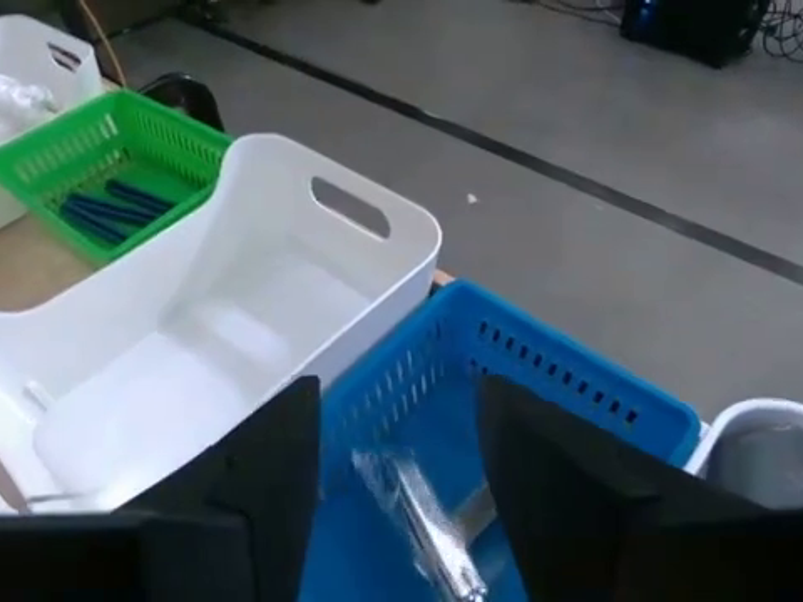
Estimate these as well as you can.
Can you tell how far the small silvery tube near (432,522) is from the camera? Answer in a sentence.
From where the picture was taken, the small silvery tube near (432,522) is about 22.7 cm away.
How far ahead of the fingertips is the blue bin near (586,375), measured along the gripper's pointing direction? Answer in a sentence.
The fingertips would draw level with the blue bin near (586,375) after a forward move of 10.1 cm.
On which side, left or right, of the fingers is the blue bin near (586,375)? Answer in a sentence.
In the photo, the blue bin near (586,375) is found to the right of the gripper.
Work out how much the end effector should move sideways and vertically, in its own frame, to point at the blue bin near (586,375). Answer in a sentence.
To line the gripper up with the blue bin near (586,375) in its own frame, it should move 8.4 cm right and 5.1 cm down.
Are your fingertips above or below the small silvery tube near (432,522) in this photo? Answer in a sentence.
The fingertips appear above the small silvery tube near (432,522) in the photo.
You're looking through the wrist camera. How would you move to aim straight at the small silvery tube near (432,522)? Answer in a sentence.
Relative to where the gripper currently aims, the small silvery tube near (432,522) lies 2.1 cm right and 11.2 cm down.
